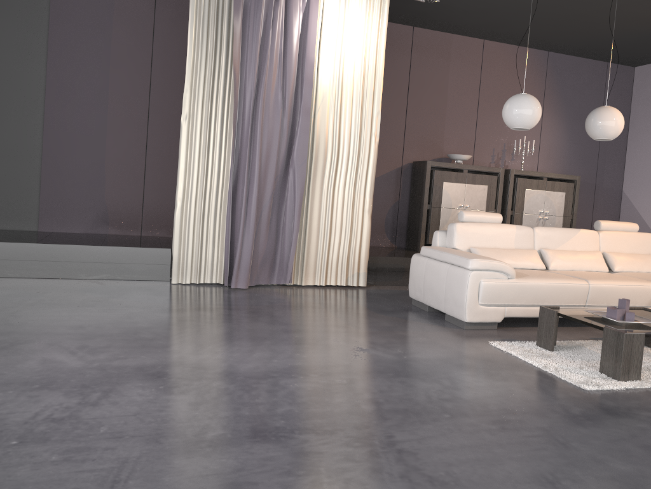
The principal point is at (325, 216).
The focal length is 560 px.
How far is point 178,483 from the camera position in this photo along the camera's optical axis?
1758 millimetres

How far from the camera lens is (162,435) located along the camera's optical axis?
6.80 feet

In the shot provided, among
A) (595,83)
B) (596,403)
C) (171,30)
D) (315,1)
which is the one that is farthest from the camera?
(595,83)

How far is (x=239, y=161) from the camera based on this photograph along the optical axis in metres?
5.05

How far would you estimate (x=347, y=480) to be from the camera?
6.09 feet

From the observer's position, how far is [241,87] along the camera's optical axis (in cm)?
501

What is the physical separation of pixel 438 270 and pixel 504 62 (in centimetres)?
397

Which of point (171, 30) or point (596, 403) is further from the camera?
point (171, 30)

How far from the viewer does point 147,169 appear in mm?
6006

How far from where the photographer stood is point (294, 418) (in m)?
2.32

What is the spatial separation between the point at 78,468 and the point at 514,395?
2002 millimetres

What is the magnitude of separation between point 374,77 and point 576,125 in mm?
3700

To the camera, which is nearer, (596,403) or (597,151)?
(596,403)

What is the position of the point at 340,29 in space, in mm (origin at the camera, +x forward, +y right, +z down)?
(5356, 142, -1776)

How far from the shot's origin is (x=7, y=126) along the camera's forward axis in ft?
18.3

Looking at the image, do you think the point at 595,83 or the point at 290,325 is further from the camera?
the point at 595,83

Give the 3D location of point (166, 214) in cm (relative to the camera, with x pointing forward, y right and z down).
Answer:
(610, -172, -3)

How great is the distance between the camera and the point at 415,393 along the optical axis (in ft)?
8.95

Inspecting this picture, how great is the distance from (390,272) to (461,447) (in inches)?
146

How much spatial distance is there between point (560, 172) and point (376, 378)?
5.79 metres

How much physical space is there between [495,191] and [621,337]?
391cm

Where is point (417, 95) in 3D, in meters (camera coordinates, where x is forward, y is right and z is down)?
(6.93, 1.13, -1.49)

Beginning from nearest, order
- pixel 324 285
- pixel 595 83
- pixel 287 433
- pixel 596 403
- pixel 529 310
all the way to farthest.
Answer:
pixel 287 433 < pixel 596 403 < pixel 529 310 < pixel 324 285 < pixel 595 83
